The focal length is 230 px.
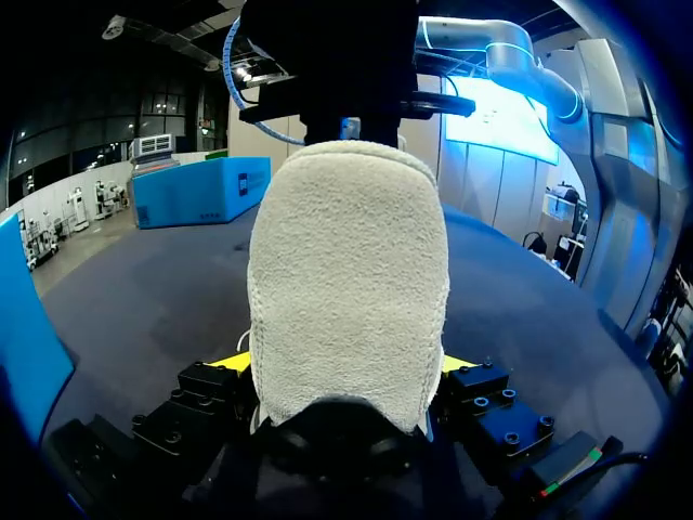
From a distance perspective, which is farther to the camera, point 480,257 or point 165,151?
point 165,151

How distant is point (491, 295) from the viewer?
0.222 meters

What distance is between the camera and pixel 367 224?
0.065 metres

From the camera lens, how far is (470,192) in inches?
81.18

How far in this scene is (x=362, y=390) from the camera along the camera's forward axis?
66 millimetres

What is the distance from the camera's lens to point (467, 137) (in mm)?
1529

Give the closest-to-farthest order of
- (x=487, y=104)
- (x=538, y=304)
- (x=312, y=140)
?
(x=312, y=140)
(x=538, y=304)
(x=487, y=104)

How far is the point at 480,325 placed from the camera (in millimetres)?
176

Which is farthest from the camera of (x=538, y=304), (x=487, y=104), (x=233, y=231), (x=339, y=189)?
(x=487, y=104)

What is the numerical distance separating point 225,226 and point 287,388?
431 millimetres

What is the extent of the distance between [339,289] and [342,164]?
3.8 cm

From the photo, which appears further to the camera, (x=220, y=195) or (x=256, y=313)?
(x=220, y=195)

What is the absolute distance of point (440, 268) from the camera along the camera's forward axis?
68 millimetres

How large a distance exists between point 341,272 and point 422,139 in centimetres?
227.4

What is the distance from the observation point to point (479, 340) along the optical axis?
15.9 cm

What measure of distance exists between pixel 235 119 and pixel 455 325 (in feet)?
9.934

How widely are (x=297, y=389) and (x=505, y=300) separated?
243 mm

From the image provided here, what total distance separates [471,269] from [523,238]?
2.704m

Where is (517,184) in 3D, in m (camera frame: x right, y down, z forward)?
(1.926, -0.903, 1.901)

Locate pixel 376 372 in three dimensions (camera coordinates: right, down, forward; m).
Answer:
(0.010, 0.033, 0.066)

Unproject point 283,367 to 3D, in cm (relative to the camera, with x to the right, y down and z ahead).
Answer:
(-2.0, 3.4, 6.8)

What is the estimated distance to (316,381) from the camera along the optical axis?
0.217ft

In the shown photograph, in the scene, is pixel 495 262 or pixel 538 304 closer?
pixel 538 304
